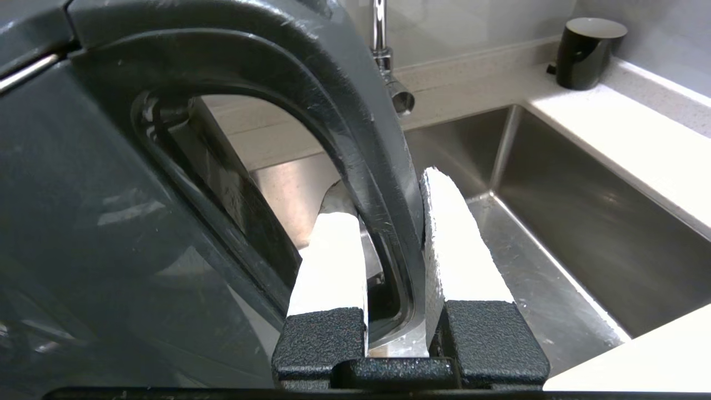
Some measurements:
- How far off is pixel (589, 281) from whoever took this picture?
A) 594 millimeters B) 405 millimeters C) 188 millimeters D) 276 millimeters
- A)
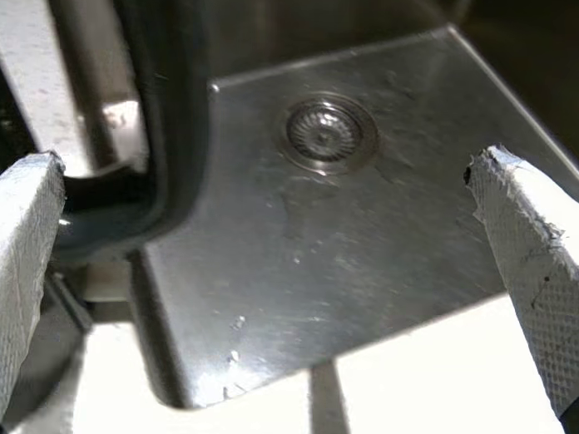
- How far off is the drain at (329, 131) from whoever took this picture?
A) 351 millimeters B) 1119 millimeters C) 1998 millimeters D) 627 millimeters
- D)
